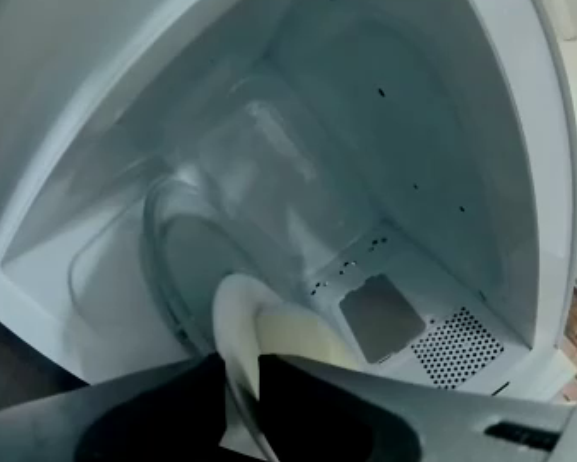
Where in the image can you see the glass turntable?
(176, 246)

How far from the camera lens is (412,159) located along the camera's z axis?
21.4cm

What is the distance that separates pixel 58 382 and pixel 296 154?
0.325m

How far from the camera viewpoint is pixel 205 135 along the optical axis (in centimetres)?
29.3

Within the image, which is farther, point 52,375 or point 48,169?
point 52,375

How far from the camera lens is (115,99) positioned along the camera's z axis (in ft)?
0.182

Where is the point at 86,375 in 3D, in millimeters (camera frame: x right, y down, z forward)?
(-87, 67, 84)

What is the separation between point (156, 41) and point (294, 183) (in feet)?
0.998

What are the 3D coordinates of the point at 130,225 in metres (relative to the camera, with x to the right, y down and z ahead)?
(-0.103, -0.003, 0.150)

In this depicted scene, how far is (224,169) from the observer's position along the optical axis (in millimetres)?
322

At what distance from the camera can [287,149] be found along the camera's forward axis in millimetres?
326

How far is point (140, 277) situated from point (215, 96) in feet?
0.715

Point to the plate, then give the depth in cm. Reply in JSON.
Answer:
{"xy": [244, 317], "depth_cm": 12.3}

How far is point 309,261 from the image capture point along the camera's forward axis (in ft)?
1.295

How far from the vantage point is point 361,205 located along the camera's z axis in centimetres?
37.1

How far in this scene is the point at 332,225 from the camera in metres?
0.381

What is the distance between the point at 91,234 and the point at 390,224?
1.145 ft

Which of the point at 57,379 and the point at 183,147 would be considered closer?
the point at 57,379

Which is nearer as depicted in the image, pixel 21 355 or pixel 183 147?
pixel 21 355
